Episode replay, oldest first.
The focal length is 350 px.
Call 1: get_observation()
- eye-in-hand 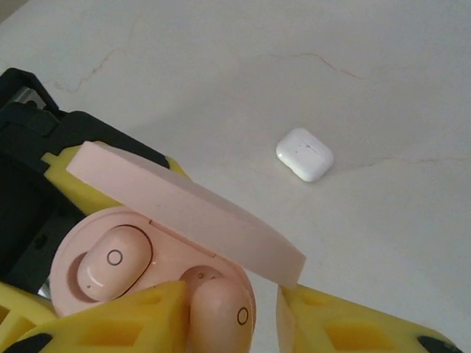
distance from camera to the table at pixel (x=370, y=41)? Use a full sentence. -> The camera sees the table at pixel (x=370, y=41) at a depth of 42.4 cm.
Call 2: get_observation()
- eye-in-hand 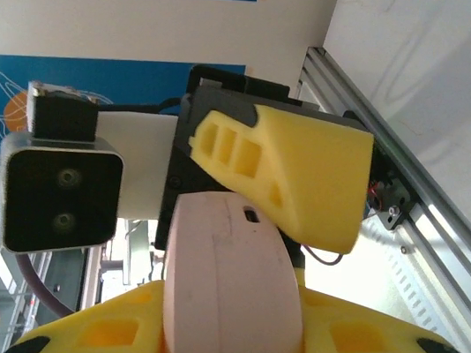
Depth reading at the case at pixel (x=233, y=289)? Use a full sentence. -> The depth of the case at pixel (x=233, y=289) is 6.5 cm.
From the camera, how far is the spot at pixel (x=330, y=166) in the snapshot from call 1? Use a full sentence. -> In camera coordinates, the spot at pixel (x=330, y=166) in the snapshot from call 1 has a depth of 37.6 cm.
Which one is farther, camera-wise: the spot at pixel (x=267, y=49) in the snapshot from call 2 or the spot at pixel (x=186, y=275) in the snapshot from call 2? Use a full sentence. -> Between the spot at pixel (x=186, y=275) in the snapshot from call 2 and the spot at pixel (x=267, y=49) in the snapshot from call 2, the one that lies farther from the camera is the spot at pixel (x=267, y=49) in the snapshot from call 2.
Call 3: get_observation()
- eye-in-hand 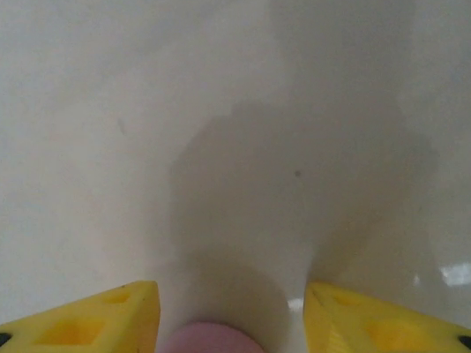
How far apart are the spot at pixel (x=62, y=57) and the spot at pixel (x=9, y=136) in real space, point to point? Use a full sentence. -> distance from the spot at pixel (x=62, y=57) to the spot at pixel (x=9, y=136) is roughly 3.2 cm
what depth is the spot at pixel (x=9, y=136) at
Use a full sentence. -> As far as I can tell, the spot at pixel (x=9, y=136) is 9.7 cm from the camera.
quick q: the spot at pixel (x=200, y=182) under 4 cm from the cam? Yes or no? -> no
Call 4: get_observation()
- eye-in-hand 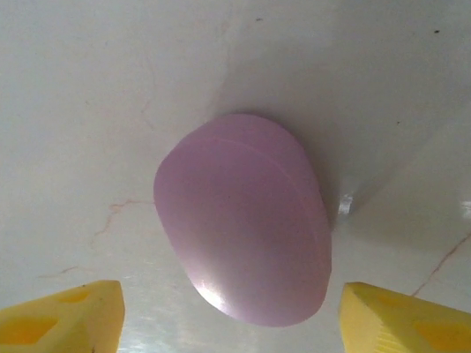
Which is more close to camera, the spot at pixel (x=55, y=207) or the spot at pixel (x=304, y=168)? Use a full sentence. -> From the camera's viewpoint, the closer of the spot at pixel (x=55, y=207) and the spot at pixel (x=304, y=168) is the spot at pixel (x=304, y=168).
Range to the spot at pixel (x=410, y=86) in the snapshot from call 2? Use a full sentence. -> The spot at pixel (x=410, y=86) in the snapshot from call 2 sits 43.1 cm from the camera.
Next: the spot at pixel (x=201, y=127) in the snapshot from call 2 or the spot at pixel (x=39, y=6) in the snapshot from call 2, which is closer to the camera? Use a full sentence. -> Depth-wise, of the spot at pixel (x=201, y=127) in the snapshot from call 2 and the spot at pixel (x=39, y=6) in the snapshot from call 2, the nearer is the spot at pixel (x=201, y=127) in the snapshot from call 2.
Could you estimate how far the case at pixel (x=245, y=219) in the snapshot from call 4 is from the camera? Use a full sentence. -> The case at pixel (x=245, y=219) in the snapshot from call 4 sits 8.5 cm from the camera.
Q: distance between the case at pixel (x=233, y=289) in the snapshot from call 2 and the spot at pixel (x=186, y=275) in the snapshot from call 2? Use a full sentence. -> The actual distance between the case at pixel (x=233, y=289) in the snapshot from call 2 and the spot at pixel (x=186, y=275) in the snapshot from call 2 is close to 0.9 cm.
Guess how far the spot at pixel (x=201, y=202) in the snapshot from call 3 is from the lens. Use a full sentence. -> The spot at pixel (x=201, y=202) in the snapshot from call 3 is at a depth of 9.1 cm.
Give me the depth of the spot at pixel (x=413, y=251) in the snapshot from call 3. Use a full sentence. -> The camera sees the spot at pixel (x=413, y=251) in the snapshot from call 3 at a depth of 8.3 cm.
